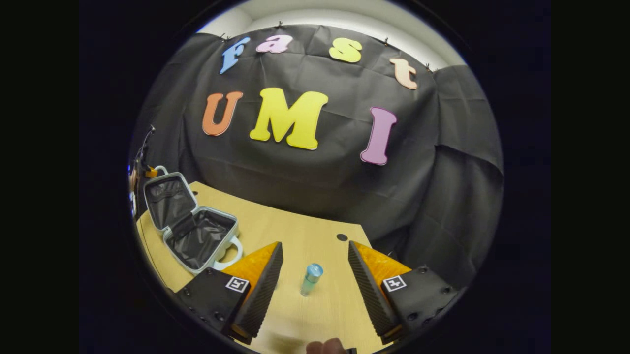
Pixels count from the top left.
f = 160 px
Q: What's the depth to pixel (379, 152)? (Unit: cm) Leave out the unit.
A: 70.7
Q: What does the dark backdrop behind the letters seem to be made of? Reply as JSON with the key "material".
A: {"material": "fabric"}
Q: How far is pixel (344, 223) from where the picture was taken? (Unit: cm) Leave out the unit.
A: 74.9
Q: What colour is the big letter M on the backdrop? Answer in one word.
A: Yellow
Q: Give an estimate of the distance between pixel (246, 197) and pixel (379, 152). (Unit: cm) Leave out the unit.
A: 74.7
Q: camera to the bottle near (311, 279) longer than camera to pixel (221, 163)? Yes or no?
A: no
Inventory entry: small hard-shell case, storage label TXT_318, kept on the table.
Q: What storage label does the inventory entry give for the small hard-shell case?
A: The label is TXT_318.
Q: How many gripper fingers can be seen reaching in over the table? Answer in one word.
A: Two
